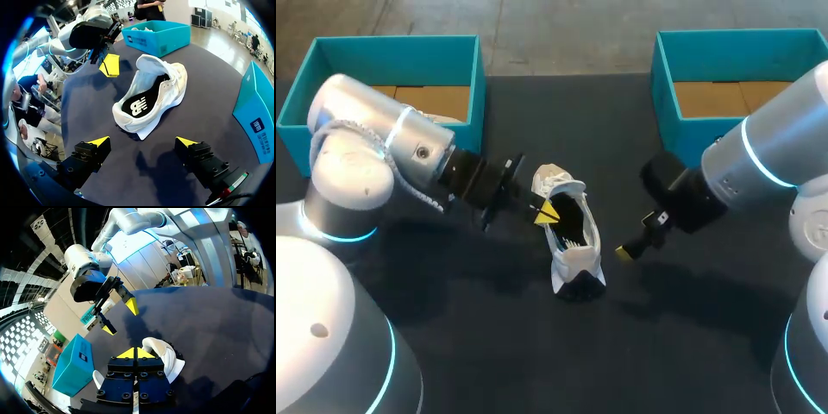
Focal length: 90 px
Query: Judge whether the black insole near column 144, row 103 lies more than 0.3 m away from the camera.
A. Yes
B. No
Result: B. No
Query: What depth would a depth sensor at the camera report for the point at column 99, row 103?
A. 0.17 m
B. 0.34 m
Result: B. 0.34 m
Query: What's the depth to the point at column 142, row 131?
A. 0.32 m
B. 0.65 m
C. 0.23 m
D. 0.46 m
Result: C. 0.23 m
Query: Range to the point at column 210, row 113?
A. 0.23 m
B. 0.11 m
Result: A. 0.23 m
